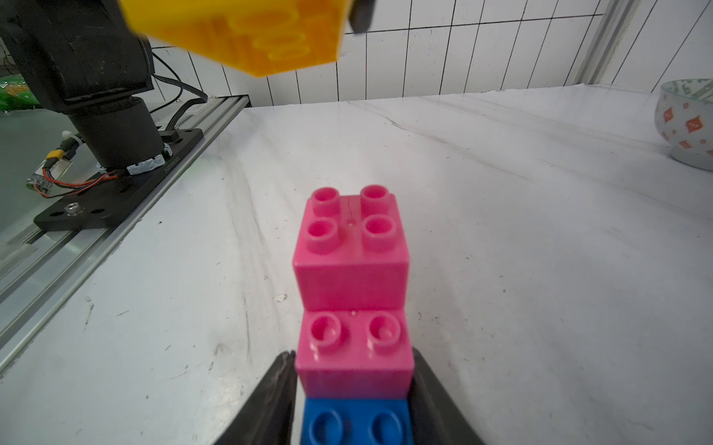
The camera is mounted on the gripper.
From the viewpoint of this shot, is pixel x=107, y=402 under 60mm away?
[A] No [B] Yes
-> A
Next, the distance between pixel x=435, y=298 and pixel x=107, y=402.
[A] 309mm [B] 168mm
-> B
Quick check: how far is pixel x=490, y=335 from pixel x=632, y=66?
[A] 633mm [B] 1007mm
-> A
Range to pixel x=242, y=193?
[A] 413mm [B] 244mm
-> B
I'd like the distance from the camera to pixel x=490, y=335.
[A] 81mm [B] 129mm [C] 205mm
-> B
Checking: how far is pixel x=435, y=298 from my camera right now?
[A] 100mm [B] 147mm
-> B
How far are pixel x=242, y=193 and pixel x=102, y=424 from each other?
[A] 174mm [B] 90mm
-> A
How much more distant than pixel x=591, y=319 is pixel x=632, y=66?
[A] 318mm [B] 1087mm [C] 588mm
-> A
